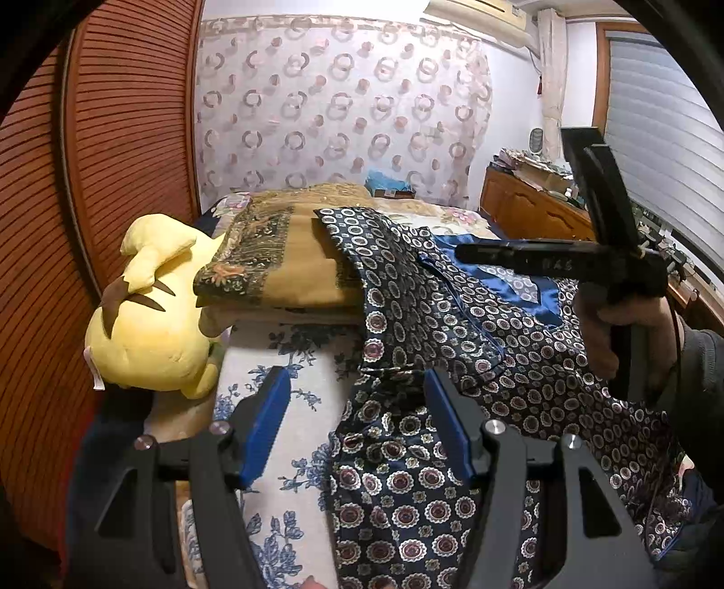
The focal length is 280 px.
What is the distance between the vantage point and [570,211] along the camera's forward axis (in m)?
1.20

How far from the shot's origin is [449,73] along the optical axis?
1.46 metres

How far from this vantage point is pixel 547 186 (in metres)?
1.39

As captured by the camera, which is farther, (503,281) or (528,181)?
(528,181)

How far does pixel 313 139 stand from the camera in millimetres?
1709

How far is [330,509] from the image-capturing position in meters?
0.13

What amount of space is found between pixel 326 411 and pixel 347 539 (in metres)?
0.09

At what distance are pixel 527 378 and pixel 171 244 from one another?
0.56 meters

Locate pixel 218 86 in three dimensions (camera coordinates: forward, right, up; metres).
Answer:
(1.311, -0.975, 1.492)

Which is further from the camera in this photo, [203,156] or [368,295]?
[203,156]

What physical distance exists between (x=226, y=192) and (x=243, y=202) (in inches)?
34.16

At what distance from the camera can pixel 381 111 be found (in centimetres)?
164.8

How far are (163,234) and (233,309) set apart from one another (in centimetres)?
33.9

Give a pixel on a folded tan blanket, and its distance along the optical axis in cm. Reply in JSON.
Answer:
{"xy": [294, 263], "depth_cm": 23.3}

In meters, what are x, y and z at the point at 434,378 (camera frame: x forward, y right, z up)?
(0.106, 0.030, -0.031)

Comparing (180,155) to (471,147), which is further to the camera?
(471,147)

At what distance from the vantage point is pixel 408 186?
1887mm

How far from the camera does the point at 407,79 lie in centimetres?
150.4
